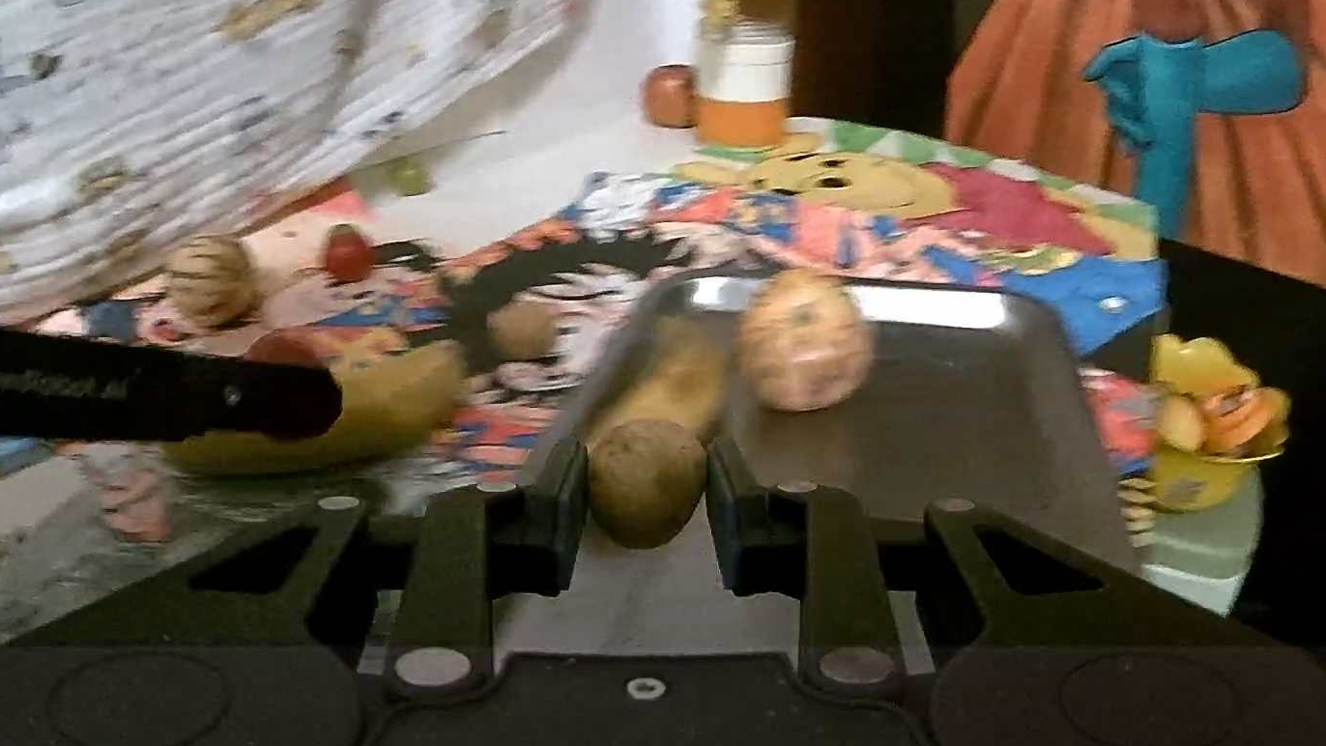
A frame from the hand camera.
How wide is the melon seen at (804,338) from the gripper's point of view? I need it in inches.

approx. 1.9 inches

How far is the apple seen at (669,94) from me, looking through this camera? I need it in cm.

approx. 64.8 centimeters

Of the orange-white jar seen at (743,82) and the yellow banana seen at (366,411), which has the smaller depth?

the yellow banana

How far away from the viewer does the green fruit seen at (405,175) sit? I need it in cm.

approx. 50.7 centimeters

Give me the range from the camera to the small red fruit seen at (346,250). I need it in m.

approx. 0.386 meters

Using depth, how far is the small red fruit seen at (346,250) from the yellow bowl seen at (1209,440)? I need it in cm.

approx. 68.6 centimeters

